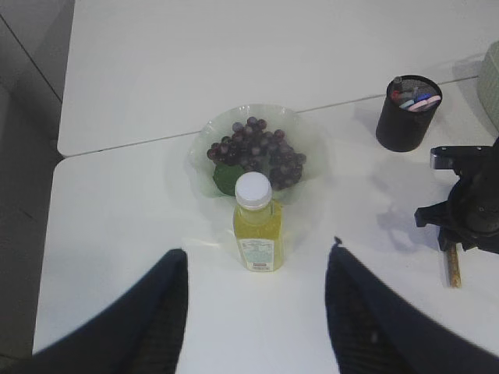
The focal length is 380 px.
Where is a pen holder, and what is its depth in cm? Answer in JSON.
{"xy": [401, 130], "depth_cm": 62.2}
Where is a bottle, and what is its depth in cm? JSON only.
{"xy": [257, 213], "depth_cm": 43.4}
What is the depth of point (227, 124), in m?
0.67
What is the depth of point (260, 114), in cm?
67.9
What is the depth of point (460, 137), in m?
0.67
